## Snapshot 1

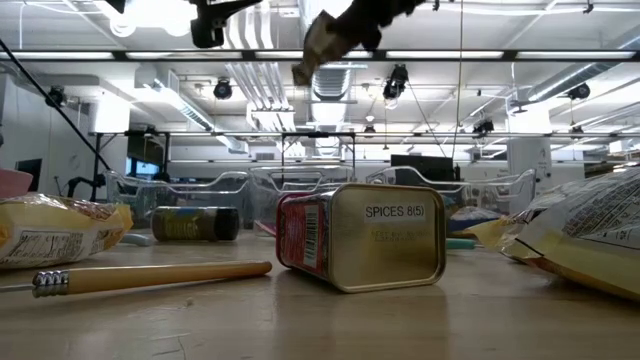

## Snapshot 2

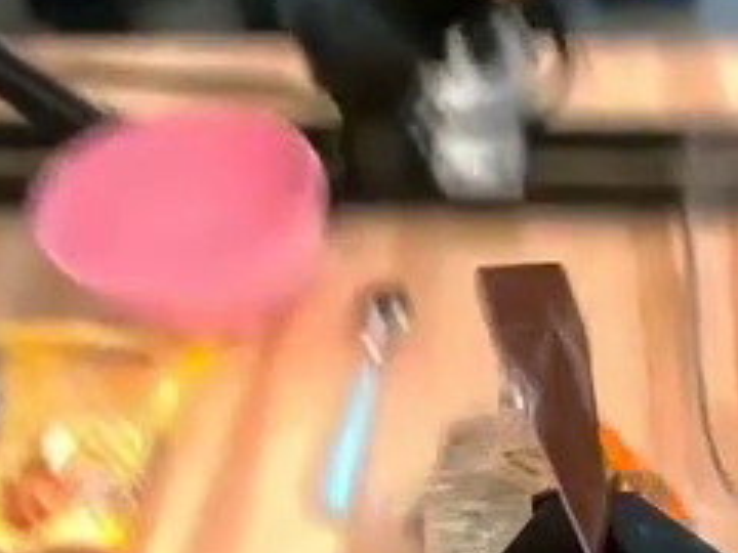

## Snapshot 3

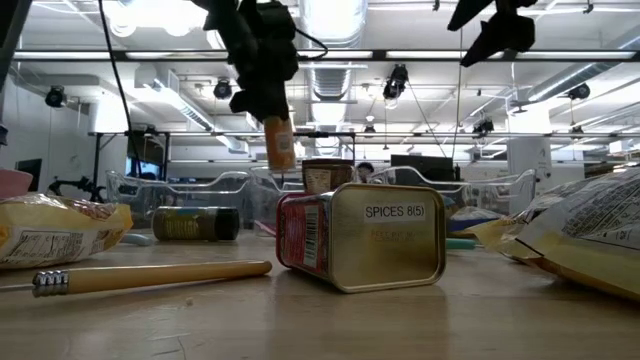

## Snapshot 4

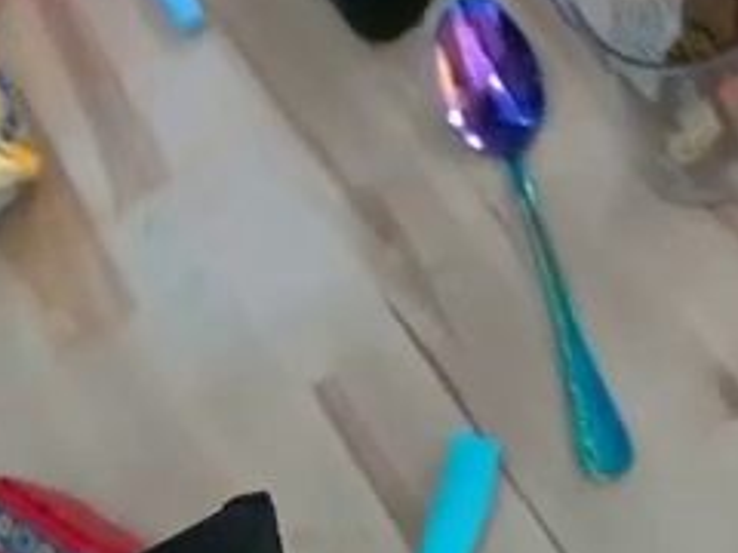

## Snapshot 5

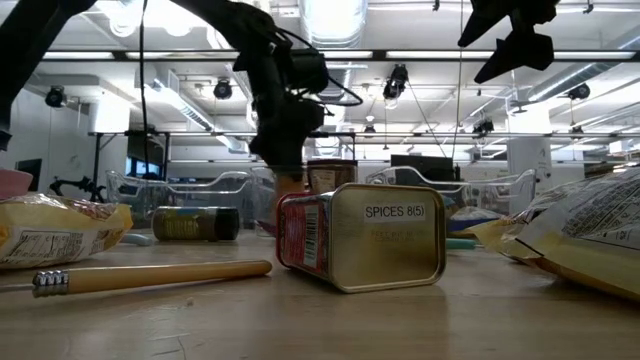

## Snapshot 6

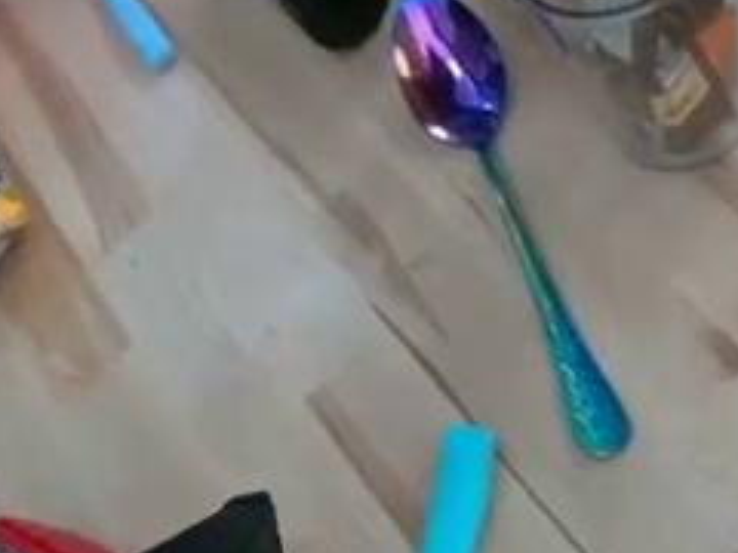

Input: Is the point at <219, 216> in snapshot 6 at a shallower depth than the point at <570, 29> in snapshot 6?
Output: No.
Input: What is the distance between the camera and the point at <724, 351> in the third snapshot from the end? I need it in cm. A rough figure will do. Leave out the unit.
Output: 35
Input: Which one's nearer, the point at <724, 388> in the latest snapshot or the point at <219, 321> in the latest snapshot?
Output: point at <724, 388> in the latest snapshot
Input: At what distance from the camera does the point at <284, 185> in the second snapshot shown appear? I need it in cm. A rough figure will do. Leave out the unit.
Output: 58
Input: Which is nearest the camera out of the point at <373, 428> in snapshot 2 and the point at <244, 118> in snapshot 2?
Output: point at <373, 428> in snapshot 2
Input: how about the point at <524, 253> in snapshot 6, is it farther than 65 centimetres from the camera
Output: No.
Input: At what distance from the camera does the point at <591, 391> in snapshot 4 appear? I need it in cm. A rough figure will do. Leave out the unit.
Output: 35
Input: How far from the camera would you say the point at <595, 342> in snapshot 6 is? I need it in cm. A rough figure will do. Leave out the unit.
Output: 35
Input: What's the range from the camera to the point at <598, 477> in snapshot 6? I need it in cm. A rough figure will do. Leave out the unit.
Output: 33
